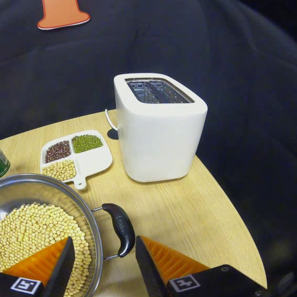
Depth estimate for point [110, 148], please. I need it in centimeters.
31.7 cm
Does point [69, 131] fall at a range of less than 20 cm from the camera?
no
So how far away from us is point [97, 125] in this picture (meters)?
0.394 m
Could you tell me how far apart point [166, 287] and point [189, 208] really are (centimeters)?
17.4 cm
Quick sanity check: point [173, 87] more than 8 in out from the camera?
yes
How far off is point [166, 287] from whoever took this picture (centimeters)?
5.8 cm
